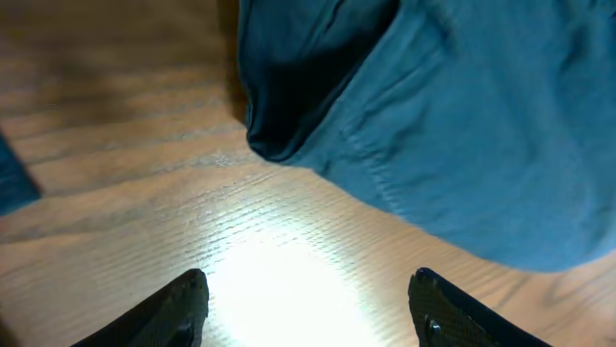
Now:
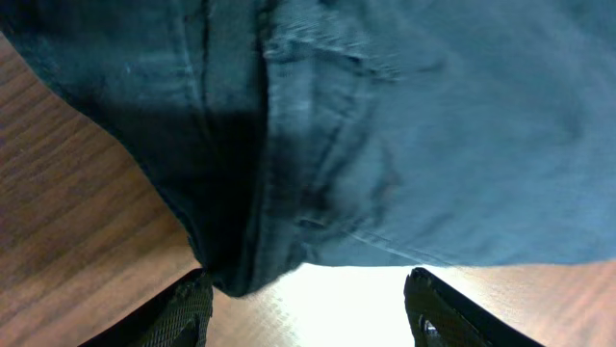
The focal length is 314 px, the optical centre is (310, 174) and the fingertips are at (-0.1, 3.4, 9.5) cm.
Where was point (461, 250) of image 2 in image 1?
[421, 210]
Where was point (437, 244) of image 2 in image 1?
[411, 197]
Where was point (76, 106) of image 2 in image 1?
out of view
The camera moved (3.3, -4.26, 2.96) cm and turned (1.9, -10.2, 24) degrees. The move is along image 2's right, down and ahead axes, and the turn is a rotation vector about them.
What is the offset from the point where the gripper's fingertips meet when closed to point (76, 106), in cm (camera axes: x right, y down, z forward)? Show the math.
Same point in image 1: out of view, so can't triangulate
Depth ≈ 12.3 cm
Right of the camera = (x − centre x) × depth / focal length = (76 − 310) × 12.3 / 314 = -9.2 cm
Down from the camera = (y − centre y) × depth / focal length = (106 − 174) × 12.3 / 314 = -2.7 cm
Offset = (right, down, depth) − fingertips = (-9.2, -2.7, 12.3) − (-0.1, 3.4, 9.5) = (-9.1, -6.1, 2.8) cm
Between the fingers? no
